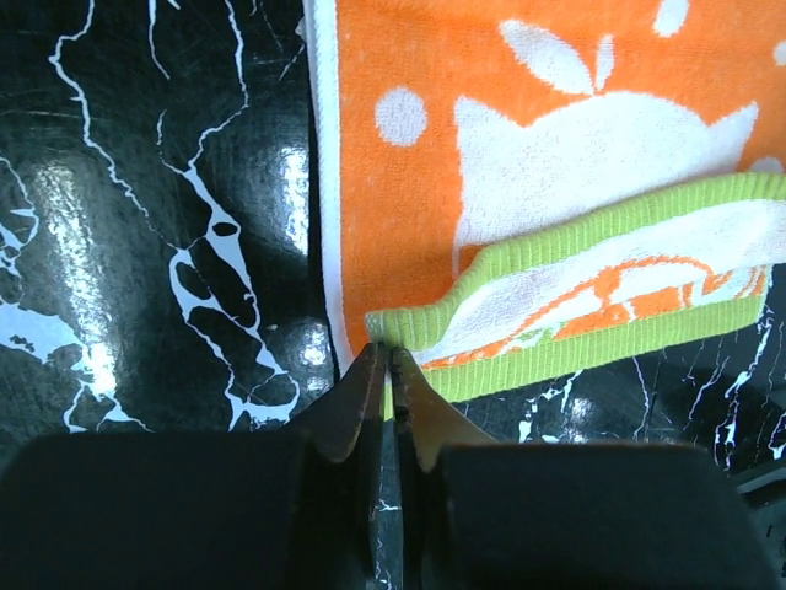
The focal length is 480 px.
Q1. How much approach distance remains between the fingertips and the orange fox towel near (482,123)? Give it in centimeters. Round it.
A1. 7 cm from the fingertips.

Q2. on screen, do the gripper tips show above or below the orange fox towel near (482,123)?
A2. The gripper tips appear below the orange fox towel near (482,123) in the picture.

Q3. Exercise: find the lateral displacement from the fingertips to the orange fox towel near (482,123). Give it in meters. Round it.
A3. It comes to 0.03 m right.

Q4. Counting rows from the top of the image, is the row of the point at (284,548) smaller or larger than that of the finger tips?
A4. The row number is larger for the point at (284,548).

